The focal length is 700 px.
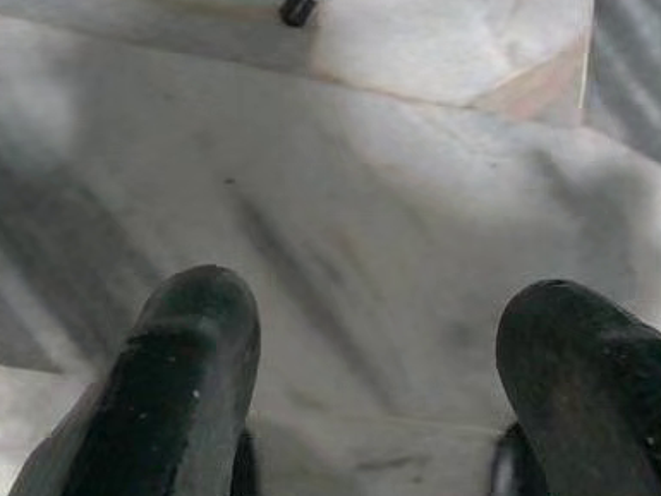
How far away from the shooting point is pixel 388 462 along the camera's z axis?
2.145 ft

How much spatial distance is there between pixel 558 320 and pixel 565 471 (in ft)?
0.059

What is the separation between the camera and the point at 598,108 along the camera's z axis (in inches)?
29.10

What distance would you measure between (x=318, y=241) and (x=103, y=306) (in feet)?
0.677

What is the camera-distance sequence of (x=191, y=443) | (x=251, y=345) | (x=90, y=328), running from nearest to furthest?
(x=191, y=443) → (x=251, y=345) → (x=90, y=328)

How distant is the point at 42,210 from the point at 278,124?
0.233 metres

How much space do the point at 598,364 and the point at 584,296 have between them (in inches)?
0.71

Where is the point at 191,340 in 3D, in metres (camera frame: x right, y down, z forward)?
(-0.015, 0.010, 0.074)

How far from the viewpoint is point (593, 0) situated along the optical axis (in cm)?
75.4

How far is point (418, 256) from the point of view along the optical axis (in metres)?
0.685

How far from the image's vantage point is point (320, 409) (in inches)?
25.56

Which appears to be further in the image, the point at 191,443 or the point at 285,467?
the point at 285,467

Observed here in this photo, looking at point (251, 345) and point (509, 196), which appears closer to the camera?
point (251, 345)

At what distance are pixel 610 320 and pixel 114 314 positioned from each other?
0.600 metres

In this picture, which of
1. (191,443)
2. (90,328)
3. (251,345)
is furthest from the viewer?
(90,328)

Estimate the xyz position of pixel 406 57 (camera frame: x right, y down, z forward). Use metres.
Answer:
(0.077, -0.193, 0.705)

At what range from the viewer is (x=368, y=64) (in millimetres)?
697

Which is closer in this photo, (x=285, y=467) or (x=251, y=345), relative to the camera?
(x=251, y=345)

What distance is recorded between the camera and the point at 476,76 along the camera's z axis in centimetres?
71.8

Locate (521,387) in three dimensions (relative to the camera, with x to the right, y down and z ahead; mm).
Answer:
(26, 19, 95)

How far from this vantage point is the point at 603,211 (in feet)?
2.383

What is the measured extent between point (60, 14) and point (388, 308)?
0.419m

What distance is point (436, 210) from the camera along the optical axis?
0.693m
